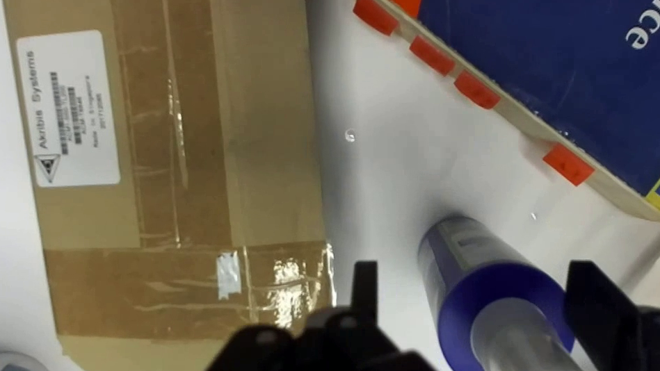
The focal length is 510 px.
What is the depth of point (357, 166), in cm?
31.5
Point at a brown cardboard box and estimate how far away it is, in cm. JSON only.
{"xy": [208, 210], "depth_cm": 25.7}
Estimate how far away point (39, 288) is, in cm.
32.3
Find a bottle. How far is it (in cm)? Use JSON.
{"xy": [495, 297], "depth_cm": 18.6}
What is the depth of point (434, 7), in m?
0.27
